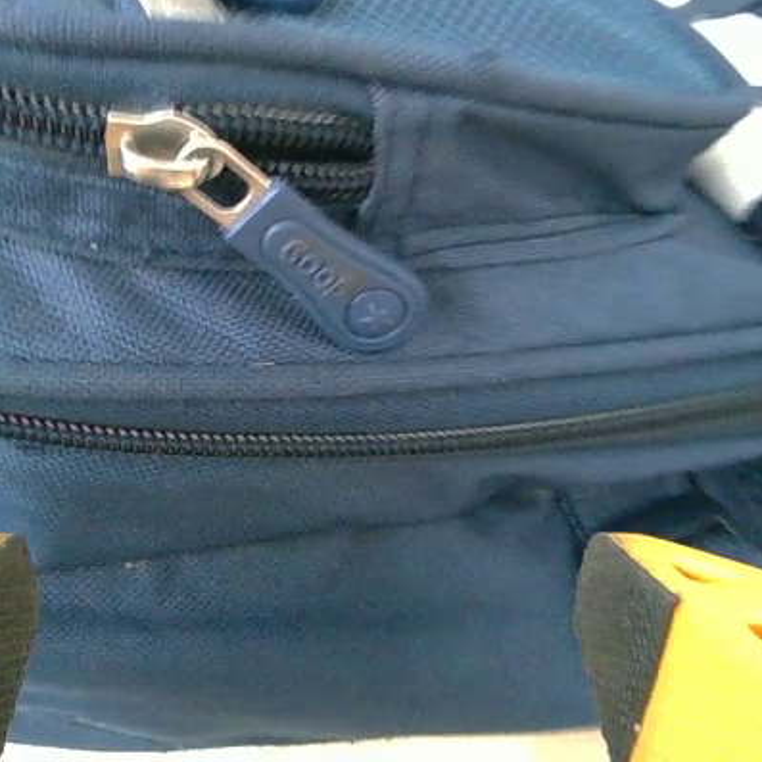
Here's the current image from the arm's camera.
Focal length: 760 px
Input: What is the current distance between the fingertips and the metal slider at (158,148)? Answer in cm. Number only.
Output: 5.4
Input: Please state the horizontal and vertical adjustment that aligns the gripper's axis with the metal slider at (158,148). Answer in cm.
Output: 1.7 left, then 4.8 up
